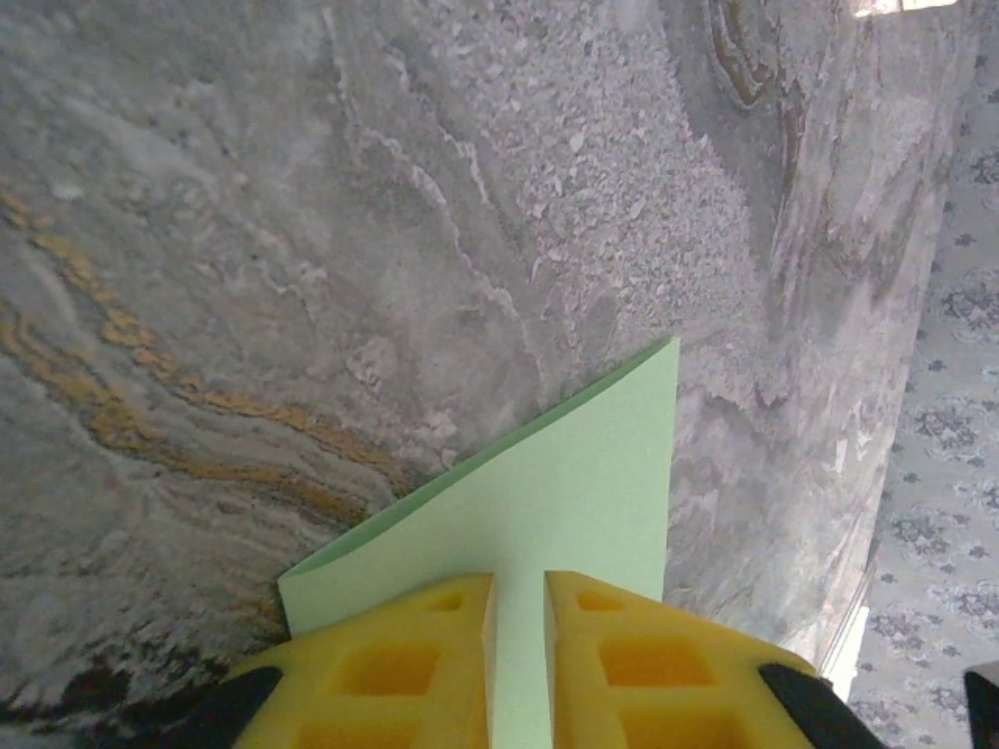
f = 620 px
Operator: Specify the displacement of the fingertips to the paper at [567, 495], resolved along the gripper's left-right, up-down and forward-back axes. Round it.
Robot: Right by 1 centimeter, up by 0 centimeters, forward by 2 centimeters
